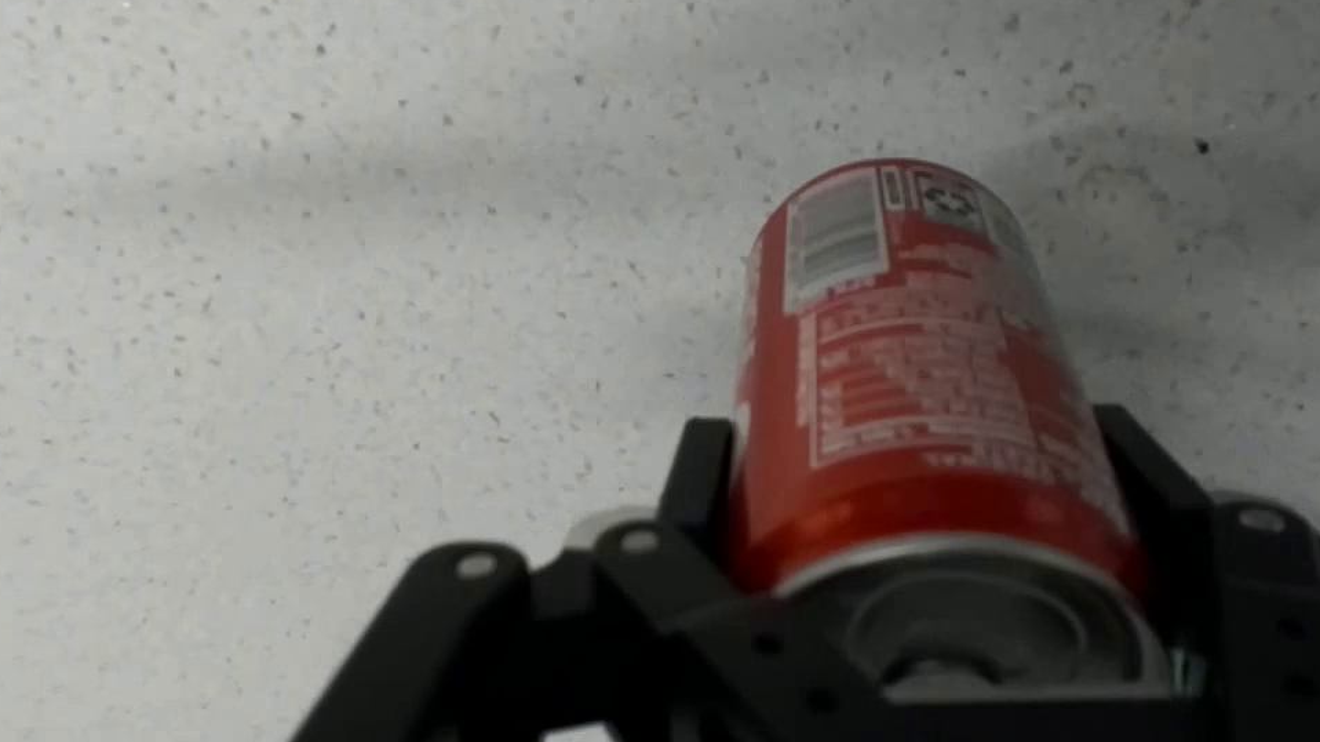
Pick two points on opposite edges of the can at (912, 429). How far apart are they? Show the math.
Real size ≈ 5.0 cm
Endpoints: (740, 440), (1093, 419)
Size in pixels = √((1093 - 740)² + (440 - 419)²) = 354 px
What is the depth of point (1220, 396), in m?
0.271
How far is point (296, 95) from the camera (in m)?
0.251
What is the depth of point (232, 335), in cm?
29.7
